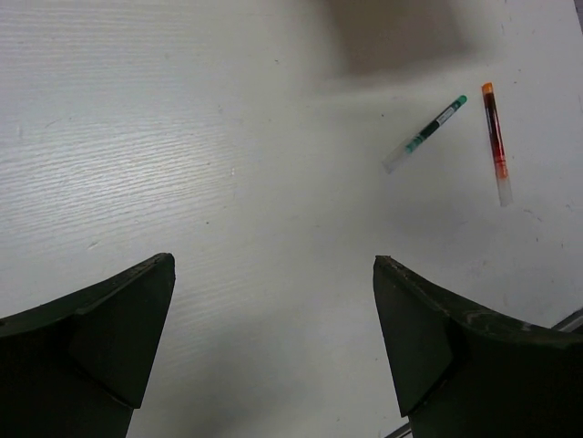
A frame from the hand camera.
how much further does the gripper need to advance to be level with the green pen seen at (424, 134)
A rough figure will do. 22 centimetres
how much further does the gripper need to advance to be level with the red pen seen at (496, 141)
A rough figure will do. 25 centimetres
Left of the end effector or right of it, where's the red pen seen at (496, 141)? Right
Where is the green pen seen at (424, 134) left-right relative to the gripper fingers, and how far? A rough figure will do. Right: 14 centimetres
